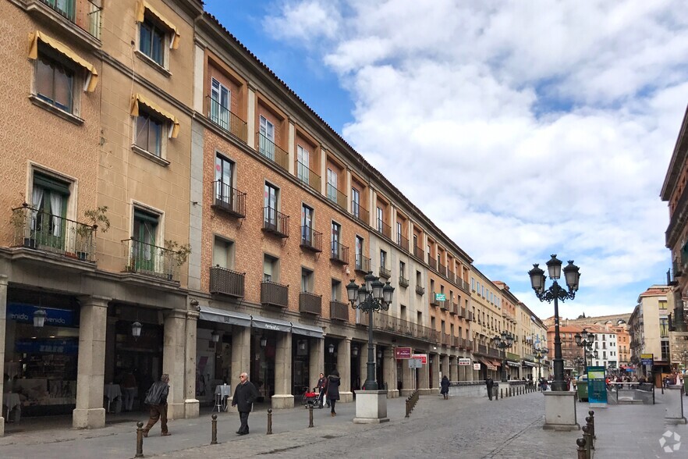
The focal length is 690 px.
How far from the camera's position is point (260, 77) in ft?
90.7

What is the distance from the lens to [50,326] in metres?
20.5

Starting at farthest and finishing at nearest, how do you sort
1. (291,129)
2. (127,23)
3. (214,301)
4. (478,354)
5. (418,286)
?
(478,354) > (418,286) > (291,129) > (214,301) > (127,23)

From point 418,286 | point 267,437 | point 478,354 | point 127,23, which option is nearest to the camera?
point 267,437

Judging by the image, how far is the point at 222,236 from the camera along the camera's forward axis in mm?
24641

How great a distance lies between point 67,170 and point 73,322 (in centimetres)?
493

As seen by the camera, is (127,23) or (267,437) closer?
(267,437)

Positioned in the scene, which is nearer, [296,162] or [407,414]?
[407,414]

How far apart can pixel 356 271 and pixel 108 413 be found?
56.6 ft

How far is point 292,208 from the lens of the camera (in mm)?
30000

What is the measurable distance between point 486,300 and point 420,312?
27994mm

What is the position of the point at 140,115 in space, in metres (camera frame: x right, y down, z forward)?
(-6.15, -3.42, 20.77)

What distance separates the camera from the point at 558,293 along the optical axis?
62.9 ft

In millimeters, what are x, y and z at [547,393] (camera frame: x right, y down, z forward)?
(5399, 4346, 18234)

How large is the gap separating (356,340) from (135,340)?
14.6 metres

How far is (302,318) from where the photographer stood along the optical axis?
30062 mm

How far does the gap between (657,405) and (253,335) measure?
1960cm

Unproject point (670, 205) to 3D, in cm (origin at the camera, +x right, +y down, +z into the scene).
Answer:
(2695, -196, 5688)

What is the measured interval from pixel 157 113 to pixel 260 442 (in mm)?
10890

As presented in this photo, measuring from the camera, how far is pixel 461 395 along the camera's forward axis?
4725cm

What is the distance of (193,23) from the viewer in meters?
23.7

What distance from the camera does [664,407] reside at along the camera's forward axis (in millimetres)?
30953
